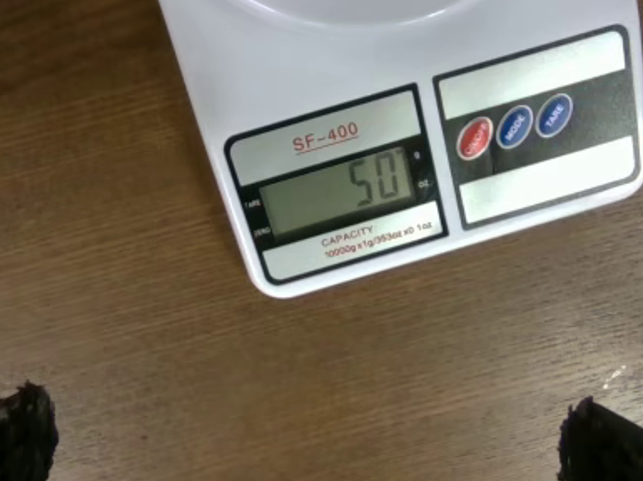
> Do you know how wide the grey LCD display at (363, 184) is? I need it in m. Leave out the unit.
0.017
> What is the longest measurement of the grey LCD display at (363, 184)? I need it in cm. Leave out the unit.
5.2
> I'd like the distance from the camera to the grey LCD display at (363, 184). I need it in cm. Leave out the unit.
19.1
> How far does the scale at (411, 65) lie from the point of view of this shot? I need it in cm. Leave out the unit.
18.1
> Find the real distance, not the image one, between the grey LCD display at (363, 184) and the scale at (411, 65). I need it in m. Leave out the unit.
0.043
